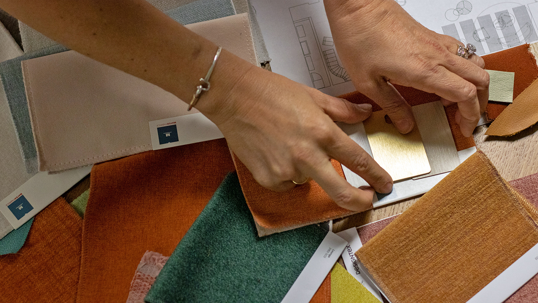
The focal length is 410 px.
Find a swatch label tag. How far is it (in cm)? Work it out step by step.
Pixel: (182, 131)
Opposite edges: (150, 134), (217, 127)
Apparent size = sqrt((217 - 150)^2 + (134 - 127)^2) = 67 px
Actual size: about 6.5 cm
Distance from the camera = focal length * actual size / apparent size = 410 * 6.5 / 67 = 39.8 cm
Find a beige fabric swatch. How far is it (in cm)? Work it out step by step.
Pixel: (107, 101)
Opposite edges: (33, 131), (251, 39)
Apparent size = sqrt((251 - 33)^2 + (131 - 39)^2) = 237 px
Actual size: about 23.0 cm
Distance from the camera = focal length * actual size / apparent size = 410 * 23.0 / 237 = 39.8 cm
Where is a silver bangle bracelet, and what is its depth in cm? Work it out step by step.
Pixel: (204, 81)
Opposite edges: (189, 110), (221, 47)
Apparent size = sqrt((221 - 189)^2 + (110 - 47)^2) = 71 px
Actual size: about 5.5 cm
Distance from the camera = focal length * actual size / apparent size = 410 * 5.5 / 71 = 31.8 cm
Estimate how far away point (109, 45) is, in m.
0.307
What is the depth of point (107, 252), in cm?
39.0
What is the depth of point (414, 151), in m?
0.370
